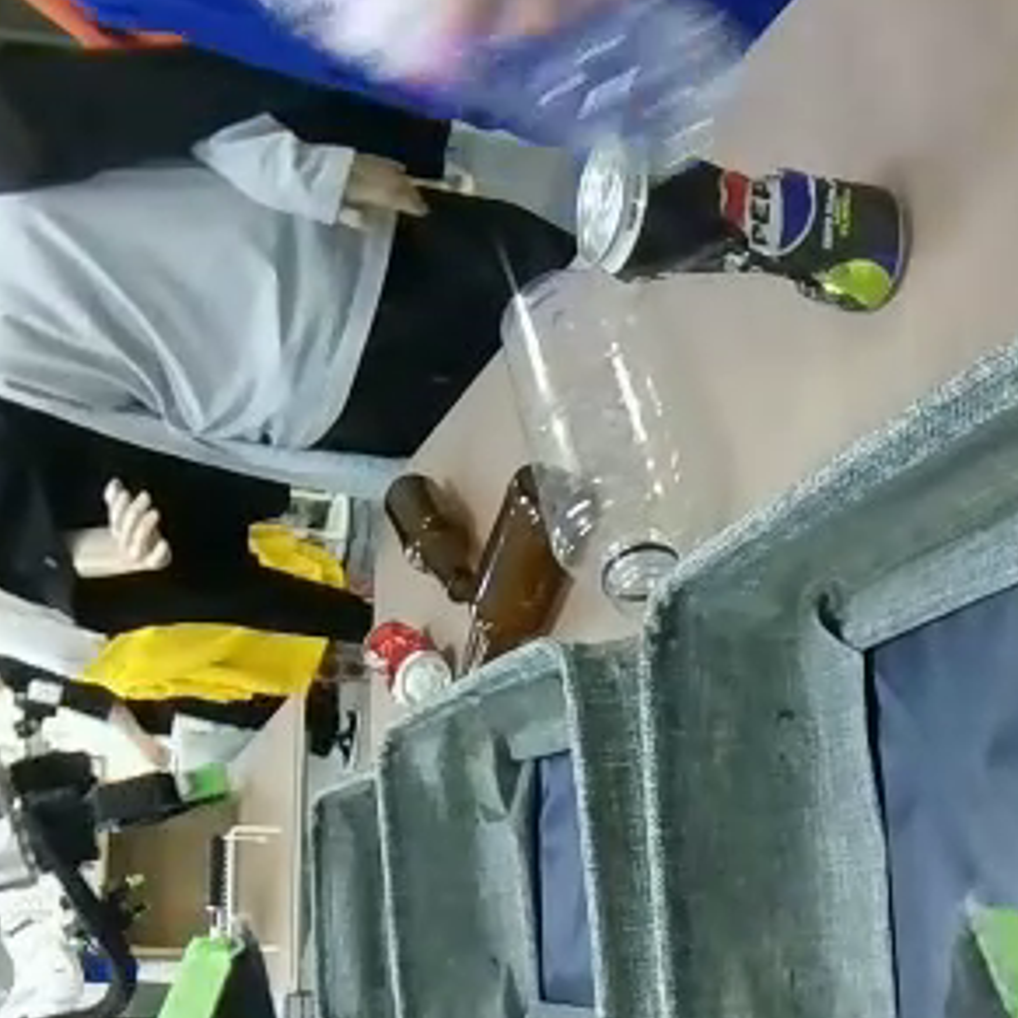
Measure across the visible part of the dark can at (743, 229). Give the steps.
Physical span ≈ 13.8 cm
Edges: (577, 206), (903, 252)
Apparent span = √((903 - 577)² + (252 - 206)²) = 329 px
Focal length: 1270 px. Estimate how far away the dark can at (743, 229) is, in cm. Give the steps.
Depth = focal length × physical span / apparent span = 1270 × 13.8 / 329 = 53.3 cm
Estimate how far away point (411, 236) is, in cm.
127.5
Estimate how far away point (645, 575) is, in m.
0.72
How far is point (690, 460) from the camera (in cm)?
68.6
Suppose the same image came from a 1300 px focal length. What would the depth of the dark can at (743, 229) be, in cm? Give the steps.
Depth = focal length × physical span / apparent span = 1300 × 13.8 / 329 = 54.5 cm
